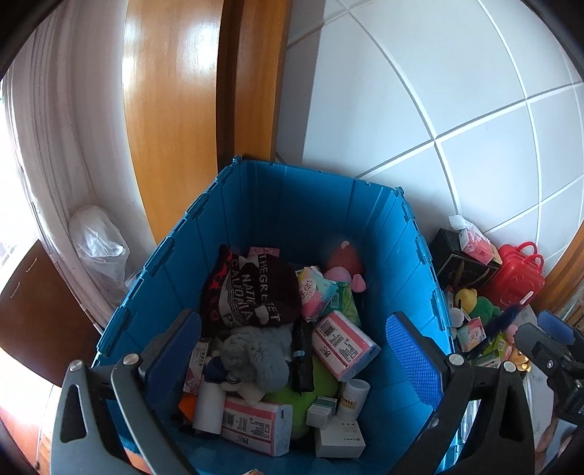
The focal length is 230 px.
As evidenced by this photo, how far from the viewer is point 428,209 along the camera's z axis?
531 millimetres

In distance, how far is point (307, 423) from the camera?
29.8cm

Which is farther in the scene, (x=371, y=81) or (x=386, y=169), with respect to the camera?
(x=386, y=169)

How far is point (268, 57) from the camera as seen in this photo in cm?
24.3

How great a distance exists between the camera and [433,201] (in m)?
0.512

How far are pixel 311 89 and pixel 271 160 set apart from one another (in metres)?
0.145

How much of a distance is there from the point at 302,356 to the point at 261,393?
0.088 metres

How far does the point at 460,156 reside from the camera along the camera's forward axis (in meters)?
0.408

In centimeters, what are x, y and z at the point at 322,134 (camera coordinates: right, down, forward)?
(5.6, -20.2, 36.2)

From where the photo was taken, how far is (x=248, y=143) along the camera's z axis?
0.351m

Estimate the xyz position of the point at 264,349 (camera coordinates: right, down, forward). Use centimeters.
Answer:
(-3.9, 14.6, 29.9)

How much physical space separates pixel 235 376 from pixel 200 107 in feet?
1.371

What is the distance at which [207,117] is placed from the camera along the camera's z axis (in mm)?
298

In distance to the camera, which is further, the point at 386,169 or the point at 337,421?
the point at 386,169

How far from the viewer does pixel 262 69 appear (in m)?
0.257

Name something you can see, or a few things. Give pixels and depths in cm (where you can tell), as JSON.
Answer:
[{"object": "plastic bag", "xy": [97, 238]}, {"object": "dark maroon knit hat", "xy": [252, 292]}, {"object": "black roll", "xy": [301, 358], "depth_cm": 32.0}, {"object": "blue crate", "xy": [314, 205]}]

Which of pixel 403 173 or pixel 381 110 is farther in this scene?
pixel 403 173

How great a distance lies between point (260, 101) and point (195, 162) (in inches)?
6.20
